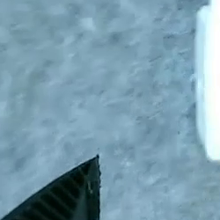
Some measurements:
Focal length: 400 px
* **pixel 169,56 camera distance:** 146 millimetres
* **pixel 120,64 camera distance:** 148 millimetres
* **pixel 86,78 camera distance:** 151 millimetres
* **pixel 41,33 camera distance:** 144 millimetres
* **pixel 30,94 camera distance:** 154 millimetres
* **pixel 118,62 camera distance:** 148 millimetres
